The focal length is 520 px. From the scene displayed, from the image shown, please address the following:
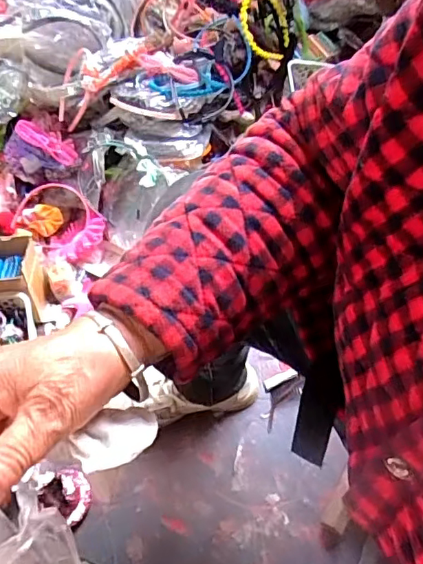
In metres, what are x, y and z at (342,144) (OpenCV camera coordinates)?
(0.083, -0.087, 0.325)

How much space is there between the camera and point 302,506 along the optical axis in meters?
0.760

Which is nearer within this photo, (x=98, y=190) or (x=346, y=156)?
(x=346, y=156)

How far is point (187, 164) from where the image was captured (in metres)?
0.916

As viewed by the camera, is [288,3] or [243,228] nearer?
[243,228]

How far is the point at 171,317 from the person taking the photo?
30.0cm

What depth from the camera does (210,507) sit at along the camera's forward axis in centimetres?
76.8

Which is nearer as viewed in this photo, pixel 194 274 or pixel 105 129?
pixel 194 274

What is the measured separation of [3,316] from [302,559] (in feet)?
1.842

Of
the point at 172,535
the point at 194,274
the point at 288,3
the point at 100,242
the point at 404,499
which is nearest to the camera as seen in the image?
the point at 404,499

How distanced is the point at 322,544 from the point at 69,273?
0.580 m

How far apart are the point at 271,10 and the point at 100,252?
0.573 m

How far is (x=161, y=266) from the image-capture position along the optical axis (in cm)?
31.1

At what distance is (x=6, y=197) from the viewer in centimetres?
100.1

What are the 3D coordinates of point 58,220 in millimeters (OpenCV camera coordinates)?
(-284, -115, 969)

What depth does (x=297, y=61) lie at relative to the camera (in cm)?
106.3

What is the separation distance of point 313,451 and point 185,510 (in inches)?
14.50

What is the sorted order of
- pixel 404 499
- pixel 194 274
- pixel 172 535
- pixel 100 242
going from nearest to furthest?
pixel 404 499
pixel 194 274
pixel 172 535
pixel 100 242

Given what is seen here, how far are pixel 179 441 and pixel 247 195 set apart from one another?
55.3 cm

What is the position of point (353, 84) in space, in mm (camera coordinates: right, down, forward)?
(85, -117, 305)

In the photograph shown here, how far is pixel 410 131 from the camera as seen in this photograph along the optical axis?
23.1 centimetres

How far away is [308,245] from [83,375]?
16.6 cm

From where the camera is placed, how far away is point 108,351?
0.961 ft
